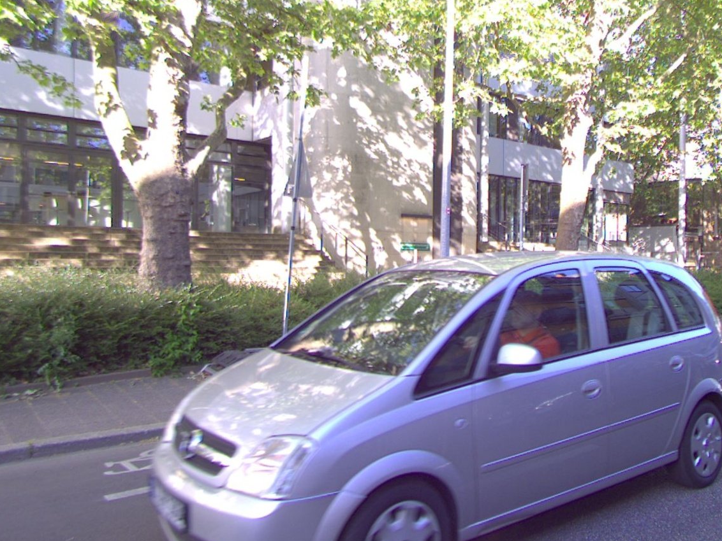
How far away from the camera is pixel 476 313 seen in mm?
3166

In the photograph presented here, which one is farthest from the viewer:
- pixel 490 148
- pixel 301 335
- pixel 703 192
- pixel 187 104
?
pixel 703 192

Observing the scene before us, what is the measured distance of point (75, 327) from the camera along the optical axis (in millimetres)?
7612

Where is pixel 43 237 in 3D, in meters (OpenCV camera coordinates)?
(-6.97, -0.72, 14.89)

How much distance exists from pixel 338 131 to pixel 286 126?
1.52m

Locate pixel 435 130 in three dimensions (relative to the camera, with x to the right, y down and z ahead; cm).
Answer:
(253, -453, 2096)

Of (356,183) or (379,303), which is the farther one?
(356,183)

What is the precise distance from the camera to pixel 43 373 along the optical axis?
7.52 m

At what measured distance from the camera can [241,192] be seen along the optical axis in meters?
24.7

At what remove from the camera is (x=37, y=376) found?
7.53 m

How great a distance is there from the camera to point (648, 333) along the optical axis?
162 inches

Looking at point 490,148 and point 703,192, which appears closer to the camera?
point 490,148

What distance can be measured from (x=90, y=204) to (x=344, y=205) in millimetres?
9767

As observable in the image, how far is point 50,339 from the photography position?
7414mm

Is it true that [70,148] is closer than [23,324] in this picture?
No

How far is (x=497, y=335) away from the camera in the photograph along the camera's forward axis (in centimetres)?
439

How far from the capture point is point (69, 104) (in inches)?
450

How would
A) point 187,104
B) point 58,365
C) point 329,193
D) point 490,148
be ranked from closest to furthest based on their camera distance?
point 58,365
point 187,104
point 329,193
point 490,148

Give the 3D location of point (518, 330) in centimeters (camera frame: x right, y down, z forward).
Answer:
(102, 37, 400)

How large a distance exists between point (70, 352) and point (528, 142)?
26307mm

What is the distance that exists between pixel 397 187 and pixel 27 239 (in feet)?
33.4

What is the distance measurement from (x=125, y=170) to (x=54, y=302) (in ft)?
7.20

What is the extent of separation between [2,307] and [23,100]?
13.5m
